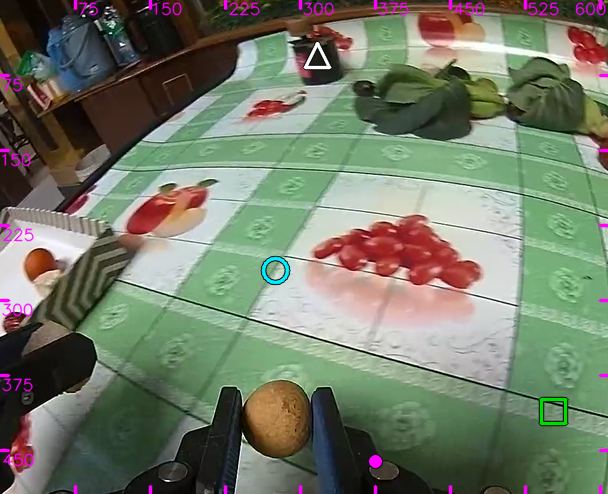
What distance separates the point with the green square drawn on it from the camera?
Approximately 4.9 in.
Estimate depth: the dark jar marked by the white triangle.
The camera is 16.9 in from the dark jar marked by the white triangle.
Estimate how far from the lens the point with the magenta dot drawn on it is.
The point with the magenta dot drawn on it sits about 3.1 in away.
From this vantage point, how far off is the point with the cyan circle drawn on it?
Around 8.8 in.
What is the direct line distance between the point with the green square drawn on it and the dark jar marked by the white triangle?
I get 17.4 in.
